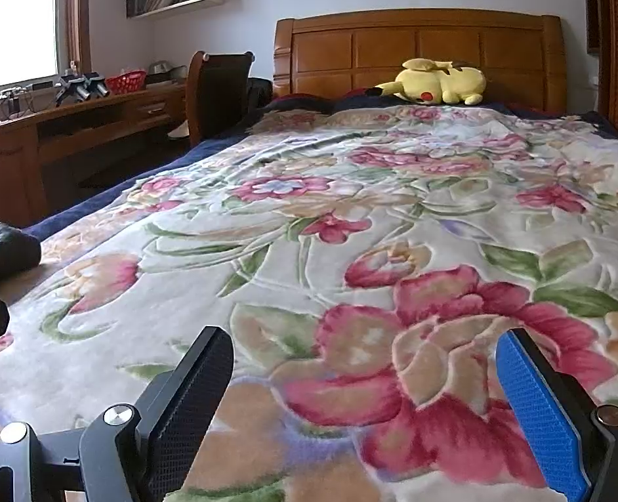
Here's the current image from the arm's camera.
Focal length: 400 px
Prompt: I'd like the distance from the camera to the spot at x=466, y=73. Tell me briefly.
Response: Depth: 4.8 ft.

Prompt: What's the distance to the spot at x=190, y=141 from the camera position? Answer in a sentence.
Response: It's 4.5 ft away.

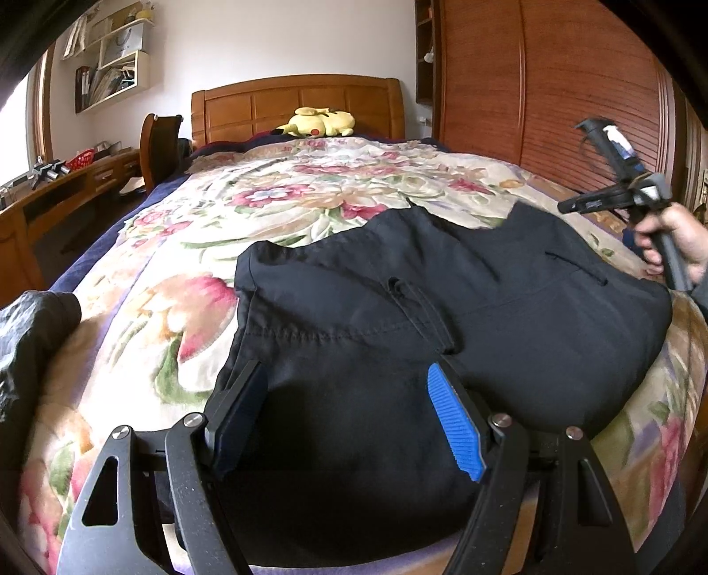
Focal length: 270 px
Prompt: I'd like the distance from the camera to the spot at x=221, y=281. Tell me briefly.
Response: Depth: 0.9 ft.

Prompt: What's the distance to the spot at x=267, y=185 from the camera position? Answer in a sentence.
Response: It's 2.1 ft away.

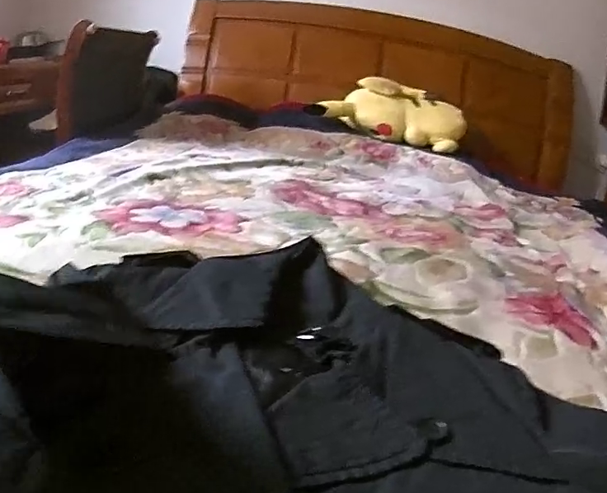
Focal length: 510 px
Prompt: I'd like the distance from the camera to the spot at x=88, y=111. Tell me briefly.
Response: Depth: 4.3 ft.

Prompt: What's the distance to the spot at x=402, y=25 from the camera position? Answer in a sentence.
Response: It's 5.7 ft away.

